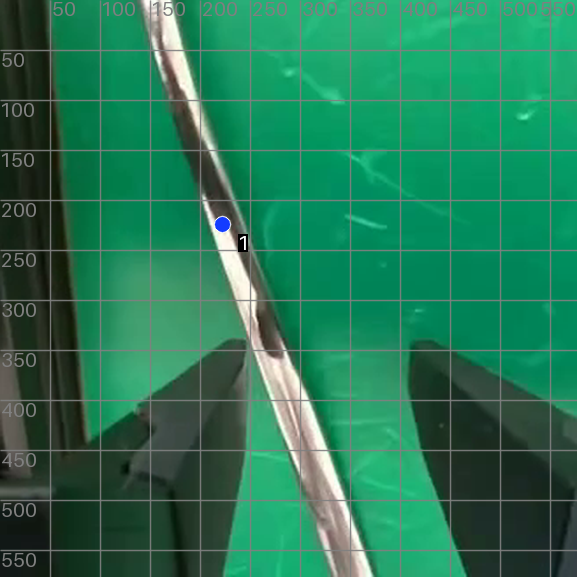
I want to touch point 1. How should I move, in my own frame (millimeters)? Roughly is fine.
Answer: 23 mm to the left, 21 mm up and 26 mm forward, gripper frame.
